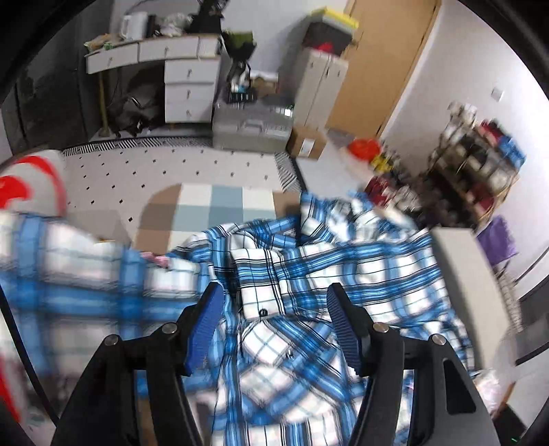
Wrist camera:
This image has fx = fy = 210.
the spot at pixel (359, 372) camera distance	64 millimetres
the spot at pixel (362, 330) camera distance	75 millimetres
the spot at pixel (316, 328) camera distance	280 millimetres
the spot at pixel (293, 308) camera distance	295 millimetres
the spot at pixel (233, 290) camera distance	287 millimetres
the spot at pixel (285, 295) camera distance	300 millimetres
